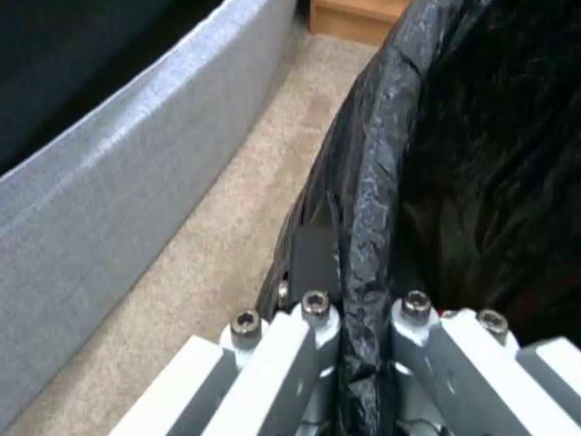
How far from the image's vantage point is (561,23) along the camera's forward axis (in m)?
0.149

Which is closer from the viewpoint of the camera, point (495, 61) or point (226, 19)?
point (495, 61)

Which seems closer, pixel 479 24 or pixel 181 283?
pixel 479 24

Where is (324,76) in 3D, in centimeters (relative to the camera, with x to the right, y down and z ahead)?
(7.5, -23.2, 75.6)

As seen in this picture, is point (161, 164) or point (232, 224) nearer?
point (161, 164)

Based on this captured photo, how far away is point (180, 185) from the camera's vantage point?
1.666 ft

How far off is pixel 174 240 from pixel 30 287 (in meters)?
0.194

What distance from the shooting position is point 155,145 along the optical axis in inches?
17.24

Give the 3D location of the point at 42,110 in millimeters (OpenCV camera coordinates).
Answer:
(-242, -79, 353)

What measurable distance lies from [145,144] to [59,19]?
0.122 metres

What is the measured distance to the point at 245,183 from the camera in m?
0.594

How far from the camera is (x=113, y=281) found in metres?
0.452

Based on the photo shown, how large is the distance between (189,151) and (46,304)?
0.713ft

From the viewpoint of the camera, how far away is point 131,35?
41.8 cm

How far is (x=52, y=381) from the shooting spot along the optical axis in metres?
0.426

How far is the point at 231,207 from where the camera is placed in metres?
0.566

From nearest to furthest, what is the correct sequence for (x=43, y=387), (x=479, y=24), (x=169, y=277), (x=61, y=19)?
(x=479, y=24) < (x=61, y=19) < (x=43, y=387) < (x=169, y=277)

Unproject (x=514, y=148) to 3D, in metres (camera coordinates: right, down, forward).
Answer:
(0.125, -0.029, 0.185)

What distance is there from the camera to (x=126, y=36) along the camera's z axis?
0.412m

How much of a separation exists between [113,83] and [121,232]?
132 millimetres

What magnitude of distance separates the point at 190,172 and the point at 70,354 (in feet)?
0.747

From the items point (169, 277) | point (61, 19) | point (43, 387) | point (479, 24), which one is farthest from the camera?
point (169, 277)

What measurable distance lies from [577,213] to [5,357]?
495 mm
